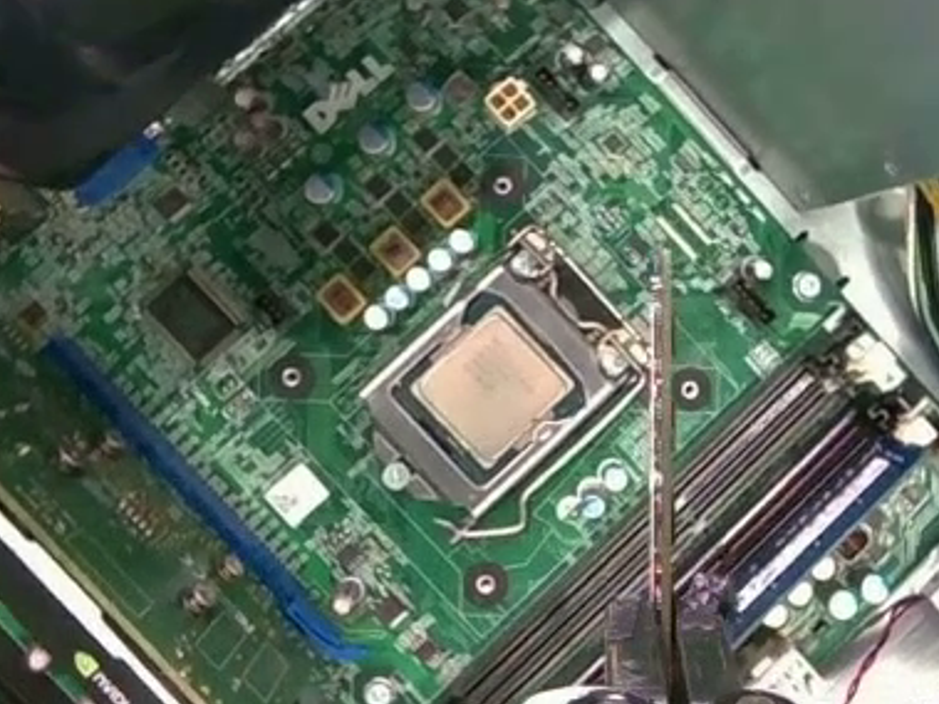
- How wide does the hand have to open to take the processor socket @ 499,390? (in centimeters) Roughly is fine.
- 7 centimeters
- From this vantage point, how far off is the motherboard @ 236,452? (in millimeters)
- 256 millimeters
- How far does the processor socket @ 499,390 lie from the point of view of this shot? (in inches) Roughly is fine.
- 10 inches
